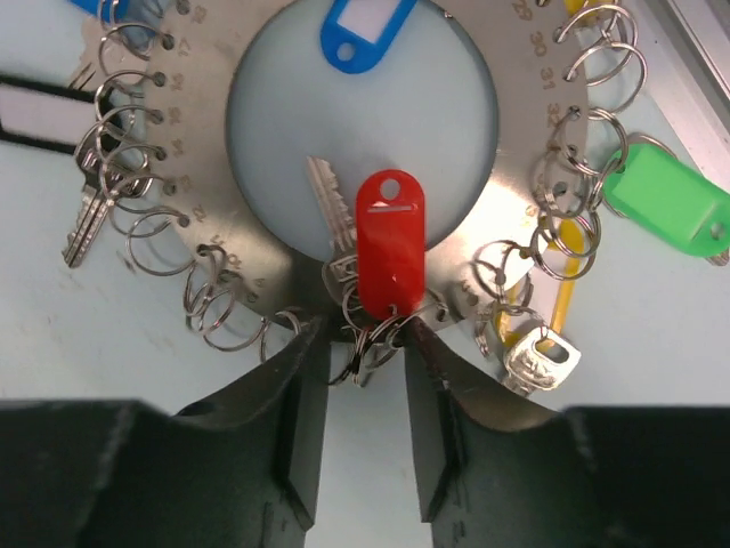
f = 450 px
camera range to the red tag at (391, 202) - 13.6cm
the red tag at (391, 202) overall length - 4.6cm
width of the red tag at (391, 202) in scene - 2.1cm
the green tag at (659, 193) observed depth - 14.6cm
